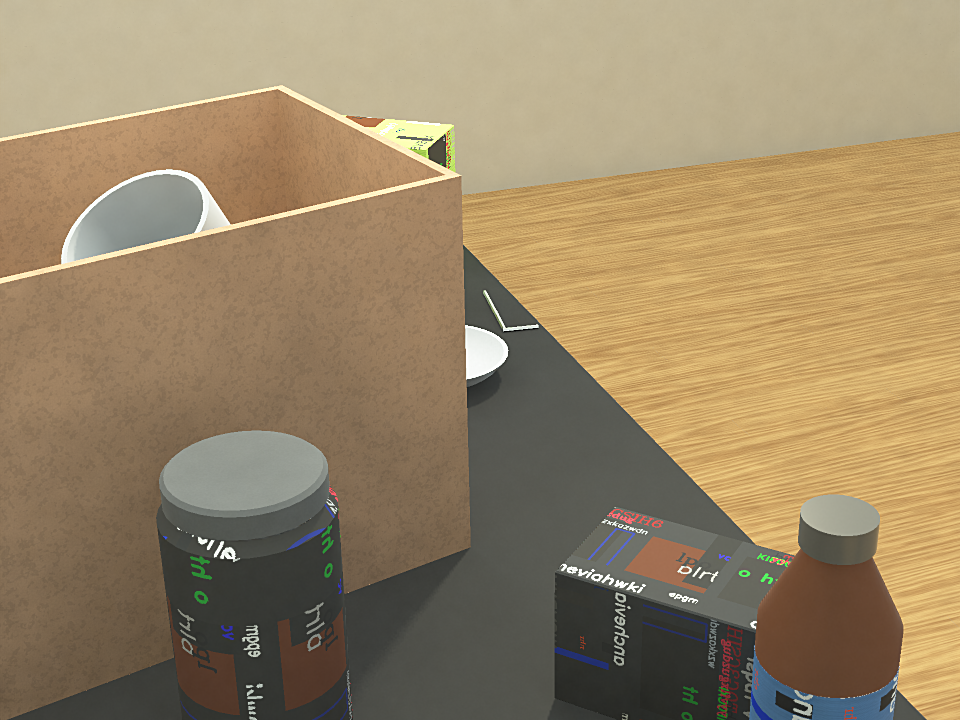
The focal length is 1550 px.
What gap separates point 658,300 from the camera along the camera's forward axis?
2.949 metres

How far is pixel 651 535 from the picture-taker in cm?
74.3

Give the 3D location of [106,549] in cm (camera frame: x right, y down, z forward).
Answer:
(-17.8, 9.0, 74.0)

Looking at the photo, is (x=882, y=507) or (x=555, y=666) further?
(x=882, y=507)

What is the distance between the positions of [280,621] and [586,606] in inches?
5.84

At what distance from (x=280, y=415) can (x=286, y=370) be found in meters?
0.024

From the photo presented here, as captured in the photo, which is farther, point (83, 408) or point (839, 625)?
point (83, 408)

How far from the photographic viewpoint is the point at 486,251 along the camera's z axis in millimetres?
3187

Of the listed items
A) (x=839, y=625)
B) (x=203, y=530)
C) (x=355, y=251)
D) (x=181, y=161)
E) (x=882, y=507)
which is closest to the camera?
(x=839, y=625)

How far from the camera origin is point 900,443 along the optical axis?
243.7 centimetres

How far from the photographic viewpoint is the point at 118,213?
781 mm

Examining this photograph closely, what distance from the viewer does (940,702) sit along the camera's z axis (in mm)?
1868

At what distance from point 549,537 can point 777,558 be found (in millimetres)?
185

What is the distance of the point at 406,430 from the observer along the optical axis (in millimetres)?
815

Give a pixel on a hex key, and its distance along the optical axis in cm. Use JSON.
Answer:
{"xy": [501, 322], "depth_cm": 113.5}

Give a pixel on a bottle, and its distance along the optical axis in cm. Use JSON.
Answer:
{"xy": [828, 623], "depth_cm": 59.0}

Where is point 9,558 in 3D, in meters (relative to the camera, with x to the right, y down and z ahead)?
(-0.216, 0.091, 0.713)

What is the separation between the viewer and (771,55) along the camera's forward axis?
141.12 inches

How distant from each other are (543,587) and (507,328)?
12.80 inches
